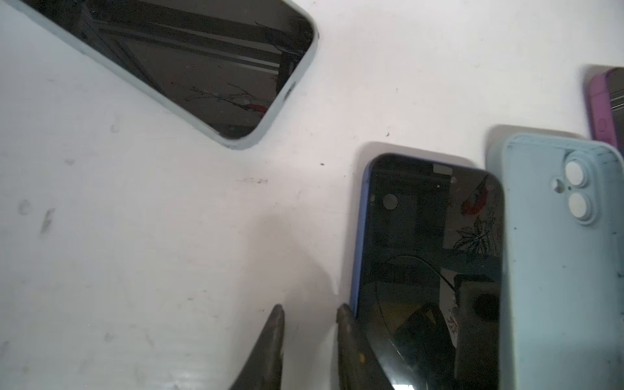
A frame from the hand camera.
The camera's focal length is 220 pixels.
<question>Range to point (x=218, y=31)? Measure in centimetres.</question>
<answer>Close to 9.7 cm.</answer>
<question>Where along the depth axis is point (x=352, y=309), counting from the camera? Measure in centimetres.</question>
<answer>Roughly 9.5 cm.</answer>
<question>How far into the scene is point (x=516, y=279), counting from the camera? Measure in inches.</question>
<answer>Around 4.4 in.</answer>
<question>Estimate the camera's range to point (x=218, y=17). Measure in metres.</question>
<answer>I'd say 0.098 m.</answer>
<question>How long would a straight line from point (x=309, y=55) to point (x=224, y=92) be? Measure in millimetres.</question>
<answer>Best guess: 45 mm.</answer>
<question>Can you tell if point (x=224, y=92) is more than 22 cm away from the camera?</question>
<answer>nope</answer>
